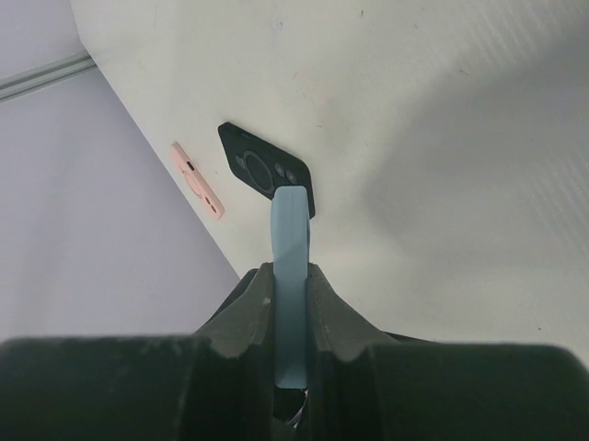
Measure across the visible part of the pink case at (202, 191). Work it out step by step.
True size ≈ 14.8 cm
Edges: (172, 146), (220, 217)
Apparent size = √((220 - 172)² + (217 - 146)²) = 86 px
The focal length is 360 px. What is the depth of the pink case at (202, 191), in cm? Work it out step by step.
Distance from the camera = focal length · true size / apparent size = 360 · 14.8 / 86 = 62.0 cm
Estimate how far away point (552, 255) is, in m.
0.192
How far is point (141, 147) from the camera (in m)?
0.859
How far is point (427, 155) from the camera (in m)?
0.220
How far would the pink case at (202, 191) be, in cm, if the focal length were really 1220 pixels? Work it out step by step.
Distance from the camera = focal length · true size / apparent size = 1220 · 14.8 / 86 = 210.0 cm
